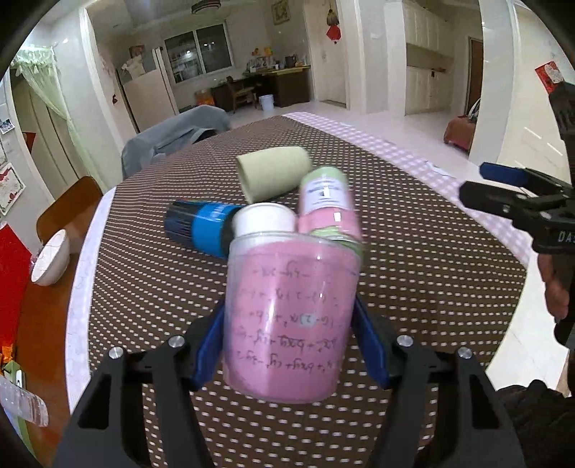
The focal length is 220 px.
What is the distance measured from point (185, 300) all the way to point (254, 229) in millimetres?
124

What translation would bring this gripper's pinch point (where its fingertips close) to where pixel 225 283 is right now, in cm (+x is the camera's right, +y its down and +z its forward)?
(-7.5, 1.4, 11.8)

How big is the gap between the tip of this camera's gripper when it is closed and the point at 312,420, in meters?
0.115

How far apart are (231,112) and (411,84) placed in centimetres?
330.9

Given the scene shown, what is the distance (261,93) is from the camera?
3654 mm

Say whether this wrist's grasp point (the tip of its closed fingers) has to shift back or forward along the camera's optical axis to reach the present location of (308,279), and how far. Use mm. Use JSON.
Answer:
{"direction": "back", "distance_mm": 44}

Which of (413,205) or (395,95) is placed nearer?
(413,205)

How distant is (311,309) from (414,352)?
0.146 ft

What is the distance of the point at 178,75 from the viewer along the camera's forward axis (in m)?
3.171

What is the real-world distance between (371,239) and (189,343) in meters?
0.239

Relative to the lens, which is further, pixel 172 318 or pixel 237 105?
pixel 237 105

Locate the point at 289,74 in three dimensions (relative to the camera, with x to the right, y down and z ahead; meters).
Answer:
(0.001, -2.860, 3.017)

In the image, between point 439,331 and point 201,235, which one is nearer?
point 439,331

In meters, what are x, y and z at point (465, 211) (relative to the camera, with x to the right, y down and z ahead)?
(0.284, -0.048, 0.270)

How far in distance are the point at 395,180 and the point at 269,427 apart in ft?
1.265

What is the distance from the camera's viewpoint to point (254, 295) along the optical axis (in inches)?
3.42

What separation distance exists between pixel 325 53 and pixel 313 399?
14.096 ft

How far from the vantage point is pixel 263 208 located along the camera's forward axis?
221mm

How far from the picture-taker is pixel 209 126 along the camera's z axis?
78.5 centimetres

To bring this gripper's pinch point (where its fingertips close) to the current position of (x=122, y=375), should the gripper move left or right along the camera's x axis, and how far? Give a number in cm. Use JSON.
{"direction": "left", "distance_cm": 5.6}

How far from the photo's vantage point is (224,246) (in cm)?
23.0

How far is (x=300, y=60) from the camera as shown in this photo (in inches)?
119.97

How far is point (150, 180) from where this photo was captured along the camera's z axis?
19.49 inches

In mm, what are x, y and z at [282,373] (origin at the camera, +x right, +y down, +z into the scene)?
(-3, 52, 77)

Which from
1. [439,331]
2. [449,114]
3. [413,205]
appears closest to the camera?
[439,331]

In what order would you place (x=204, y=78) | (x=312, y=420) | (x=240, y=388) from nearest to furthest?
(x=240, y=388)
(x=312, y=420)
(x=204, y=78)

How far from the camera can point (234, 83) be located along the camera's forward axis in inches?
138.40
